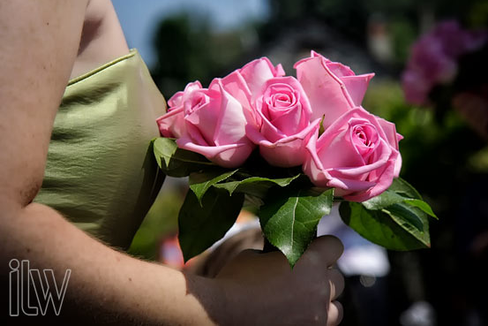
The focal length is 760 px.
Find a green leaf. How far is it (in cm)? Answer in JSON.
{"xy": [388, 224], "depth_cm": 60.2}
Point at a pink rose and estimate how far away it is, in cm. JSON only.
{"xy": [355, 155], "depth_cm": 53.9}
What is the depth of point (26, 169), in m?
0.48
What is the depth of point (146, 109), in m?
0.59
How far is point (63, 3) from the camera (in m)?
0.51
